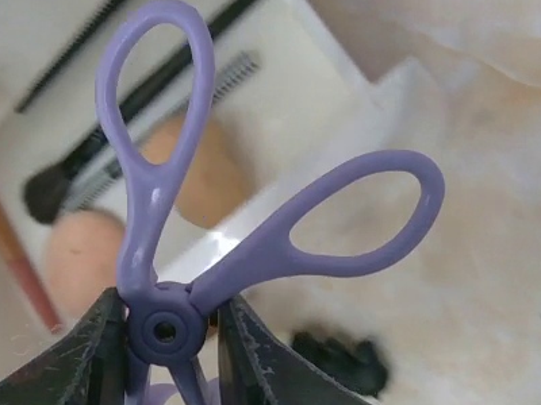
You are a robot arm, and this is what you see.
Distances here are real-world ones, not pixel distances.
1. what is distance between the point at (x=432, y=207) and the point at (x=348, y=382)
~129 mm
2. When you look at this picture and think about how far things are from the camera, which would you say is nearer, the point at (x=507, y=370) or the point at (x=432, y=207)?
The point at (x=432, y=207)
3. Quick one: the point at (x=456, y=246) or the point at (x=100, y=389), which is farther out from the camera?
The point at (x=456, y=246)
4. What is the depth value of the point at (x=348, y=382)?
~253 mm
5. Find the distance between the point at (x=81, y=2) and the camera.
~219 mm
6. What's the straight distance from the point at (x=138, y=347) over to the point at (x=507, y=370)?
~168 mm
